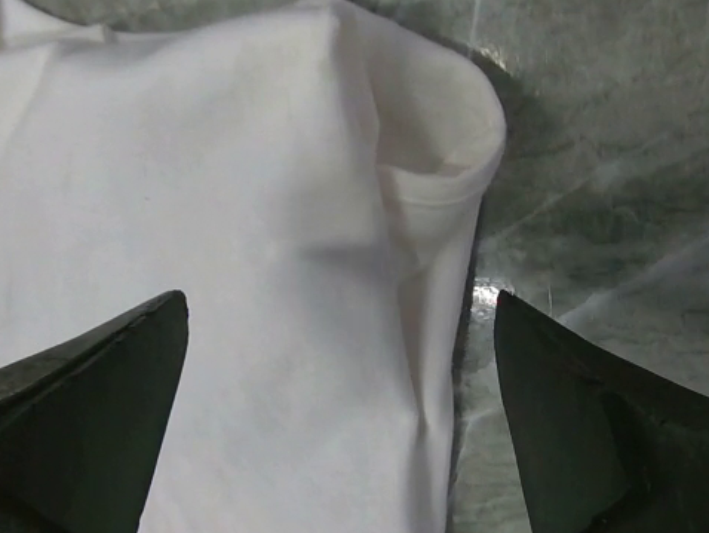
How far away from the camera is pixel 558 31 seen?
140mm

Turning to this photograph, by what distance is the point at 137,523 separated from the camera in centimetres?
12.0

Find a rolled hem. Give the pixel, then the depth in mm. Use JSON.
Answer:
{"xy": [442, 171], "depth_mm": 153}

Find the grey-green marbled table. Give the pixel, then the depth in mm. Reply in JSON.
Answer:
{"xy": [644, 61], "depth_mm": 134}

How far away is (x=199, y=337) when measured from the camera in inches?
7.64

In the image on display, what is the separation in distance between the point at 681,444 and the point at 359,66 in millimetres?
110

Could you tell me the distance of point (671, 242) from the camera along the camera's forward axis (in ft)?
0.475

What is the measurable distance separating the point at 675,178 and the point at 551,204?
3.0 centimetres

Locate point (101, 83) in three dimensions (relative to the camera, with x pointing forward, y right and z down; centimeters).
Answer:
(17.1, -7.6, -5.5)

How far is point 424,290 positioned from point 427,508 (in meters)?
0.076

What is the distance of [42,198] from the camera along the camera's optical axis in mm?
214

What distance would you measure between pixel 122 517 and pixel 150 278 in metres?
0.097

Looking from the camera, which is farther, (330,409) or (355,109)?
(330,409)

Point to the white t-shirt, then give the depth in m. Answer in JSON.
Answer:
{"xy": [169, 178], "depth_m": 0.173}

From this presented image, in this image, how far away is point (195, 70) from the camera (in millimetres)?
151

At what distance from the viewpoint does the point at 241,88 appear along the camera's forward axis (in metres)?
0.146

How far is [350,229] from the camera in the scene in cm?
15.7

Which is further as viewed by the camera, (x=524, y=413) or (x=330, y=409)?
(x=330, y=409)

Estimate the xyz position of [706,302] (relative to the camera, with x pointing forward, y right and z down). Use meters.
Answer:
(0.146, 0.089, 0.009)

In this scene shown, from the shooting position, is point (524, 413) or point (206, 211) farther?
point (206, 211)
